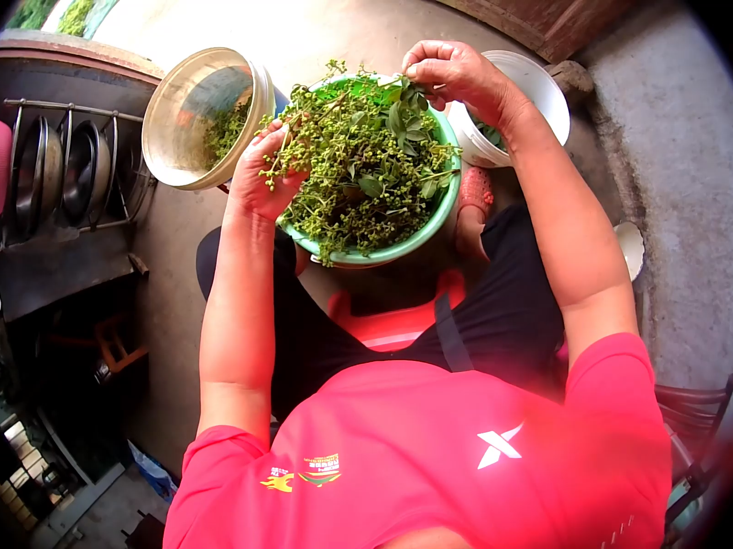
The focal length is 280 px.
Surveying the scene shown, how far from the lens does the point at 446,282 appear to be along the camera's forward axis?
2.368 ft

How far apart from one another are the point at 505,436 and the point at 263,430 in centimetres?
24.0

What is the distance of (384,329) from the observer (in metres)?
0.56

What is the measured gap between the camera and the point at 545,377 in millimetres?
332

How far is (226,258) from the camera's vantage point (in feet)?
0.94

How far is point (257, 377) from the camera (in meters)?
0.29

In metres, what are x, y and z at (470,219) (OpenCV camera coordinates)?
(0.253, -0.134, 0.642)

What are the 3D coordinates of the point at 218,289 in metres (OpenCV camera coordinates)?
(-0.167, 0.016, 0.287)

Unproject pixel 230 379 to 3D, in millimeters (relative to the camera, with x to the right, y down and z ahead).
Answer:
(-154, 120, 276)

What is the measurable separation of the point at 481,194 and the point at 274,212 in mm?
557

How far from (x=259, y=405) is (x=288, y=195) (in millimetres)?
247

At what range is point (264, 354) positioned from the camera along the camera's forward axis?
0.30 metres

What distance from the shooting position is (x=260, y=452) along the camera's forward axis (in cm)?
21.6

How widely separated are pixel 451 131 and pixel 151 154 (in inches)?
23.70

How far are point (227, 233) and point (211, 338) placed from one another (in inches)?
4.83

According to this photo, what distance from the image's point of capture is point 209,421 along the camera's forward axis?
230mm

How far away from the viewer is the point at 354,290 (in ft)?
2.72

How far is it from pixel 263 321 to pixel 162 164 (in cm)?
46.1
